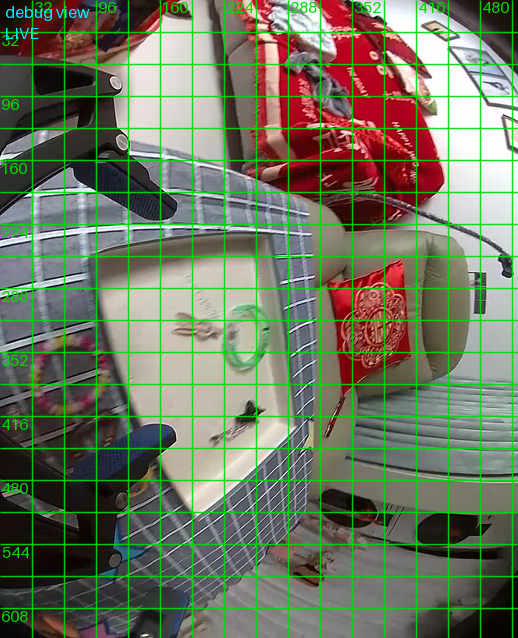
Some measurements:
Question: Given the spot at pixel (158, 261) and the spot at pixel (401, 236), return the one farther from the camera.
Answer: The spot at pixel (401, 236).

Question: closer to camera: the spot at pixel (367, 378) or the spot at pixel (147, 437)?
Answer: The spot at pixel (147, 437).

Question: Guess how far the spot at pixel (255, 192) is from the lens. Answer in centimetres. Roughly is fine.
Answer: 31 cm.

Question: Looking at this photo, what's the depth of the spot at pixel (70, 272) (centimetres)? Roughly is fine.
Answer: 16 cm.

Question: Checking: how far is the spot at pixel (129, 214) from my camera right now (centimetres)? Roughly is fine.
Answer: 19 cm.

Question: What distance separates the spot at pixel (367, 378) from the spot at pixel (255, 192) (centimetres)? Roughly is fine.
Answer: 100 cm.

